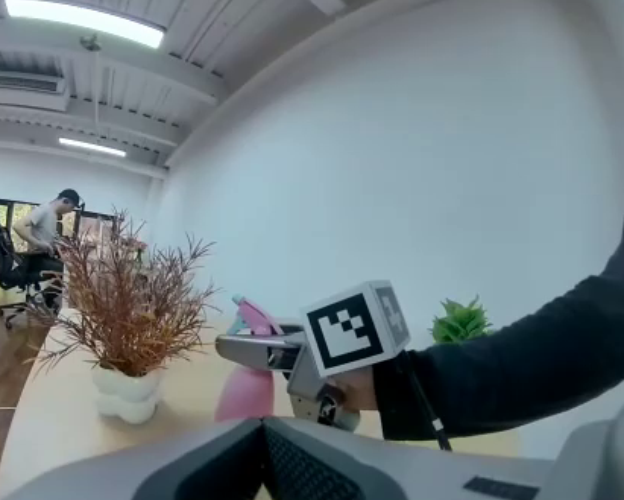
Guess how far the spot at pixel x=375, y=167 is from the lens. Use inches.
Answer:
42.9 in, roughly.
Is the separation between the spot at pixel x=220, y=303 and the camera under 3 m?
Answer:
Yes
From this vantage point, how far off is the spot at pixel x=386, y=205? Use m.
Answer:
Close to 1.011 m.
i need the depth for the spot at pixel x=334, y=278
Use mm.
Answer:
1086 mm.
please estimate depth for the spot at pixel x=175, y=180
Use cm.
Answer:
Around 345.0 cm.
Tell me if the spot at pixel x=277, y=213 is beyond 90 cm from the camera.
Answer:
Yes
